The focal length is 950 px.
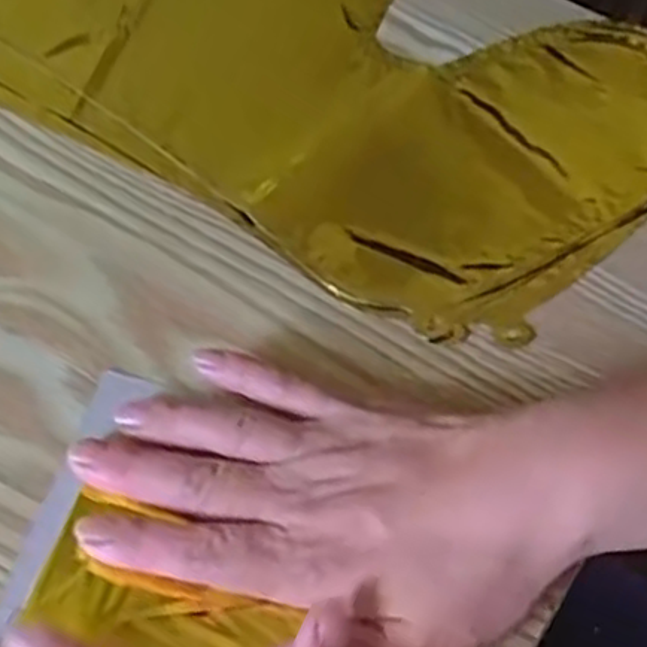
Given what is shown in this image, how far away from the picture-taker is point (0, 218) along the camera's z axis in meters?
0.405

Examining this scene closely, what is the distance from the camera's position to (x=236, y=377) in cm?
34.5

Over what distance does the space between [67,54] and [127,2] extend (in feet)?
0.139

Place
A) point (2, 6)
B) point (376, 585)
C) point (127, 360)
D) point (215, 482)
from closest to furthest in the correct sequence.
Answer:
point (376, 585), point (215, 482), point (127, 360), point (2, 6)

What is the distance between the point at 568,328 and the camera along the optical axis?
0.383 metres

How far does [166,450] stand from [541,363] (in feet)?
0.494

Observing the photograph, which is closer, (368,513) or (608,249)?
(368,513)

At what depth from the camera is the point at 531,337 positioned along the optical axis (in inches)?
14.94

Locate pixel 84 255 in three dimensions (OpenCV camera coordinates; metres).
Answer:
(-0.098, -0.027, 0.395)

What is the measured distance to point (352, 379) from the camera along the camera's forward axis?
0.366 m

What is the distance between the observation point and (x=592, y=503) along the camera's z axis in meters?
0.285

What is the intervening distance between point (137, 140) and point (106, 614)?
8.31 inches

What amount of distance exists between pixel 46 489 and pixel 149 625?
6.4 centimetres

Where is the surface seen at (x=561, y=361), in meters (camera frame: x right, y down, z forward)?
(0.096, 0.015, 0.374)

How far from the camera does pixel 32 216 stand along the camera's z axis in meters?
0.407

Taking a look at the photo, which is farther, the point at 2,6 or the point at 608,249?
the point at 2,6

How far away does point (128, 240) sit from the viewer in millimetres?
400

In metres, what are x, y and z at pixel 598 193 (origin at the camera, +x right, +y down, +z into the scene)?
(0.126, -0.059, 0.430)

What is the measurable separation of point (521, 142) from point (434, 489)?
0.212m

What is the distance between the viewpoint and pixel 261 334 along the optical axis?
1.238 feet

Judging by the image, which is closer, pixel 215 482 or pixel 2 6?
pixel 215 482

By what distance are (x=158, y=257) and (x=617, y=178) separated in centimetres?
21.0

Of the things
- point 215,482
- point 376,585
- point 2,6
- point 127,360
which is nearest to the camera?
point 376,585
